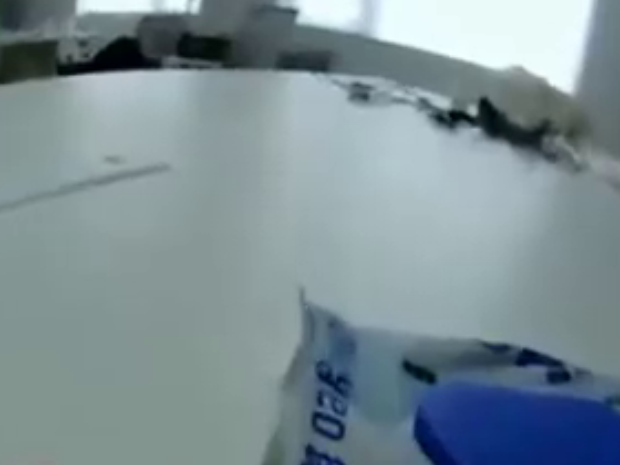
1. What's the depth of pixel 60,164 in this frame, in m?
0.352 metres
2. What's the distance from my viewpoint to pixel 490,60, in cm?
210.2 centimetres
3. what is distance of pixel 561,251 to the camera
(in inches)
15.3 inches
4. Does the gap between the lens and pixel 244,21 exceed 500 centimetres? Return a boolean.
false
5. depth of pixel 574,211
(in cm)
54.8 centimetres
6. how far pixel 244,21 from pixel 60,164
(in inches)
78.7 inches
